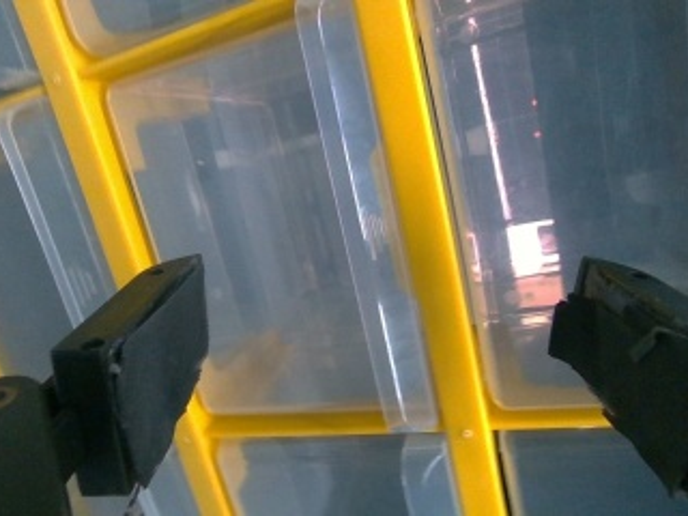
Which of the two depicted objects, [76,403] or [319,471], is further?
[319,471]

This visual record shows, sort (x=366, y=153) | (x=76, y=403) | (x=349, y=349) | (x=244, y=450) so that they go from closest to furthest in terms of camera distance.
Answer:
(x=76, y=403), (x=366, y=153), (x=349, y=349), (x=244, y=450)

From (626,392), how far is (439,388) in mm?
58

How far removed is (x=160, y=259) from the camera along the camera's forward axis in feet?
0.493

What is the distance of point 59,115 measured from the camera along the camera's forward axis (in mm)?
137

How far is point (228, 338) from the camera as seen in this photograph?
15.1cm

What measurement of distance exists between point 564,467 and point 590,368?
68 millimetres

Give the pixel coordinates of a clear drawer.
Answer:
[250,248]

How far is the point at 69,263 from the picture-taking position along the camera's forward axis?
14.7cm

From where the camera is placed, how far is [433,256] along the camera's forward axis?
120 mm

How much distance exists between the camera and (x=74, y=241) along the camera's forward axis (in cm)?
14.7

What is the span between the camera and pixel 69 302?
14.9 cm

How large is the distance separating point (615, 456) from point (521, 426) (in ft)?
0.089

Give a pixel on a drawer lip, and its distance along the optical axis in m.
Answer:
(368, 216), 0.118 m

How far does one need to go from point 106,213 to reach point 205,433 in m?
0.081

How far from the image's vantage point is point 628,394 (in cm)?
7.7

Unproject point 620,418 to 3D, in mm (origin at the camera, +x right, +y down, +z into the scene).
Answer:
(46, 27, 78)

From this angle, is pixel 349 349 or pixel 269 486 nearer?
pixel 349 349

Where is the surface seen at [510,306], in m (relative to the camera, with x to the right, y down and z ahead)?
(0.045, 0.013, 0.127)
